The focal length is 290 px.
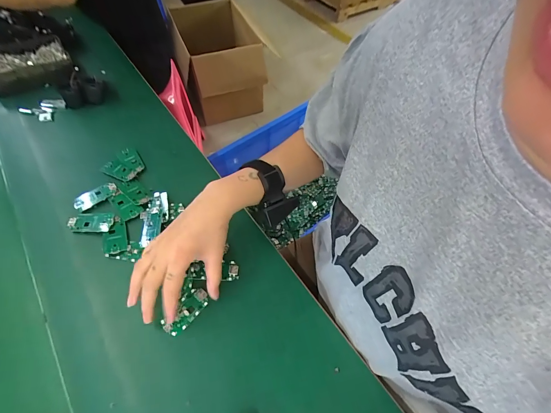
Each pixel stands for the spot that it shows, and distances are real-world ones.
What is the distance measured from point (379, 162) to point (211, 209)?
0.664ft

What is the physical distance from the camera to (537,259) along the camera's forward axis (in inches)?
5.96

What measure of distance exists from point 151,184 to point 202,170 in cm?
9.1

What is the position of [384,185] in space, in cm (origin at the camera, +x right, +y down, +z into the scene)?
(9.3, -1.8, 24.4)

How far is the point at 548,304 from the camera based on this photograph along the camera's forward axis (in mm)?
152

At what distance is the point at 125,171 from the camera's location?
494 millimetres

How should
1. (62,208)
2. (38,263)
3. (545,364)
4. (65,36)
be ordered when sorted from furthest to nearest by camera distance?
(65,36)
(62,208)
(38,263)
(545,364)

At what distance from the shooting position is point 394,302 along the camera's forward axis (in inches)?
9.98

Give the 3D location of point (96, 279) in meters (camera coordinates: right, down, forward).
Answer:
(-0.243, 0.099, 0.387)

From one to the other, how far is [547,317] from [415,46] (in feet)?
0.651

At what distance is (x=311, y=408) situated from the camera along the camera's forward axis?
14.20 inches

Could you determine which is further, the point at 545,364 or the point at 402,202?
the point at 402,202

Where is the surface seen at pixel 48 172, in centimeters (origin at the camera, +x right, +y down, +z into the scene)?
(-39.4, -5.9, 49.6)

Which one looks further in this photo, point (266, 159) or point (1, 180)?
point (1, 180)

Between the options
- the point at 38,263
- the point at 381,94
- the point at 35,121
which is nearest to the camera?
the point at 381,94

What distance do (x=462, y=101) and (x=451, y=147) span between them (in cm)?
3.0

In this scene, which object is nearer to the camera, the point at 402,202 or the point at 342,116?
the point at 402,202

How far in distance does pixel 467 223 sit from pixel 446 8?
15.4 cm

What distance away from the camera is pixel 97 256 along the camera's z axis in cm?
40.4

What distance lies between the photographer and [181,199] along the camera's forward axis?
47.2 centimetres

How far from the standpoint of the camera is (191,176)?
0.511m

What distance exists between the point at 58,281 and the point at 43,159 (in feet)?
0.818

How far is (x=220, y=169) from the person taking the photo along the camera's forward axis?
0.950m
